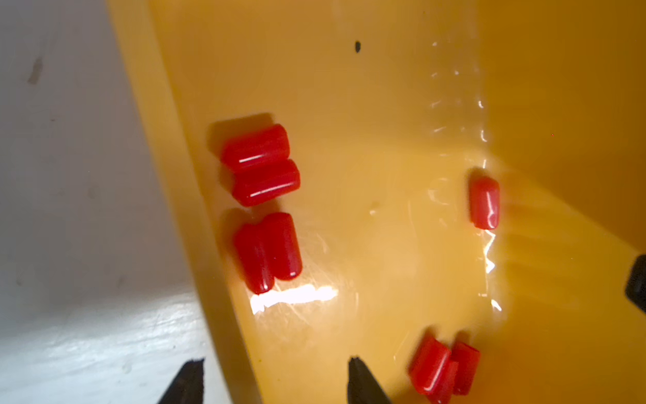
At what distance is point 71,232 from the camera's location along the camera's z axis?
10.0 cm

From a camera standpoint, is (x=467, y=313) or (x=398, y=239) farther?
(x=467, y=313)

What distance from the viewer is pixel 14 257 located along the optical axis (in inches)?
3.67

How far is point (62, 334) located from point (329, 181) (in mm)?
104

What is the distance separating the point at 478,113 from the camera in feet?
0.559

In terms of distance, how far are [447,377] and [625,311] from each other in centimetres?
7.7

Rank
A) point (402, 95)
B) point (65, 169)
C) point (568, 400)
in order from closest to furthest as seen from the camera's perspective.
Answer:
1. point (65, 169)
2. point (402, 95)
3. point (568, 400)

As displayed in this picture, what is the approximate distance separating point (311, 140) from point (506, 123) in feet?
0.306

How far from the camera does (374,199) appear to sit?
0.499ft

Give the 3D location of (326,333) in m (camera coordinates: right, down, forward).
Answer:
(0.000, 0.052, 0.153)

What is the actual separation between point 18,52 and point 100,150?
1.27 inches

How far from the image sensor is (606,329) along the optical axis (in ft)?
0.535

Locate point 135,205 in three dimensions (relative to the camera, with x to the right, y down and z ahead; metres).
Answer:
(-0.062, 0.001, 0.108)

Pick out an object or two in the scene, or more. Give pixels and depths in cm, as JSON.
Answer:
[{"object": "storage box", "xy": [564, 34], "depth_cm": 14.1}]

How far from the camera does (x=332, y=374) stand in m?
0.159

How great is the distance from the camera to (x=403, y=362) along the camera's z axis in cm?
17.9

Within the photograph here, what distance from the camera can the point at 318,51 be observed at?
12.6cm

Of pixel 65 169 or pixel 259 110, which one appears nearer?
pixel 65 169
